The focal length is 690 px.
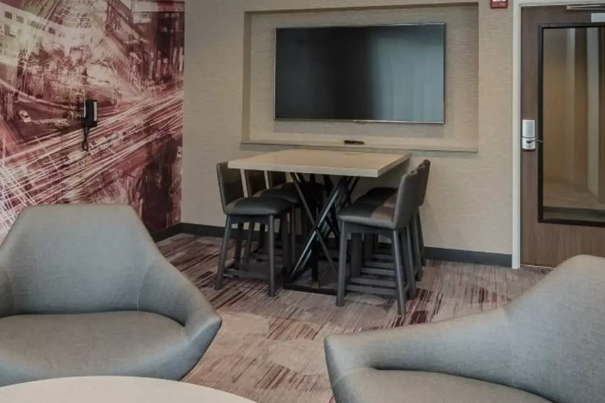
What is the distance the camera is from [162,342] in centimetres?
230

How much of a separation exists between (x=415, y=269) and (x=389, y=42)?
1980mm

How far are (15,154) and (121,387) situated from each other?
272 centimetres

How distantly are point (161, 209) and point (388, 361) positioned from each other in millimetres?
4342

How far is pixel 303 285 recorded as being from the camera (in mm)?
4940

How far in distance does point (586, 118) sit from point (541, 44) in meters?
0.67

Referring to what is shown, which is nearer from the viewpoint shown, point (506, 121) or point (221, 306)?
point (221, 306)

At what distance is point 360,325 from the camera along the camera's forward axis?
417cm

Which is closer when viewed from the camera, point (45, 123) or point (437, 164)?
point (45, 123)

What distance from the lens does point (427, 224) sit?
19.8 ft

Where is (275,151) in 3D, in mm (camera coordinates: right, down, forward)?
(-254, -450, 6170)

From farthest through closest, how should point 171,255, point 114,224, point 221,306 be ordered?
point 171,255 → point 221,306 → point 114,224

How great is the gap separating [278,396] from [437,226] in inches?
128

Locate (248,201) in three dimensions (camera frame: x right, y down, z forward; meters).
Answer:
(-0.39, 0.00, 4.86)

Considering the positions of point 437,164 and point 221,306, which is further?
point 437,164

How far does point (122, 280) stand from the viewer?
273 centimetres

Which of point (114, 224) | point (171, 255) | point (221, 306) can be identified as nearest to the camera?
point (114, 224)

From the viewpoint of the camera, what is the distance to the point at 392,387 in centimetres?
198

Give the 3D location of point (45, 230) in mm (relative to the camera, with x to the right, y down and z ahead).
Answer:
(-1030, 123, 2689)

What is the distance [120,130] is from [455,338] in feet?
12.5

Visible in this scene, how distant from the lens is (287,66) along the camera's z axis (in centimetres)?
635

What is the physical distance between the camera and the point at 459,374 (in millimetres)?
2208

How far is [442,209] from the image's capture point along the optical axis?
600 centimetres
